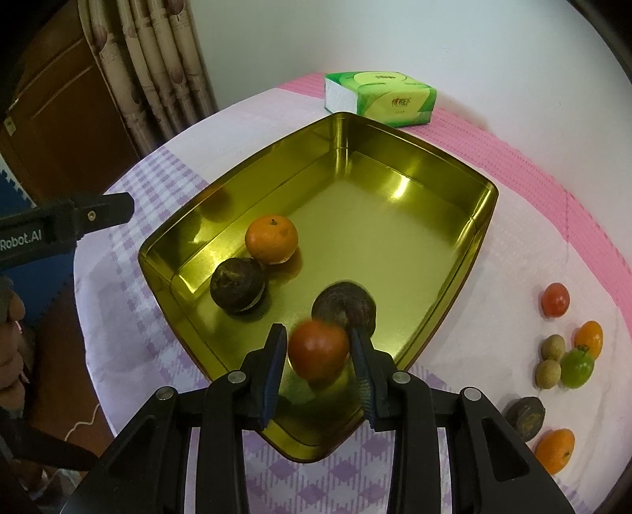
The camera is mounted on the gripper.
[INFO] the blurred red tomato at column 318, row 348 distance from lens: 0.11 meters
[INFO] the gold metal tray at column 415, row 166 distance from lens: 0.21 meters
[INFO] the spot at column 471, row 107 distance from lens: 0.29 meters
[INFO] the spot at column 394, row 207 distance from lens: 0.21 meters
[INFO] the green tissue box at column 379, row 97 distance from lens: 0.23 meters
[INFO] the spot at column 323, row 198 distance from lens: 0.21 meters
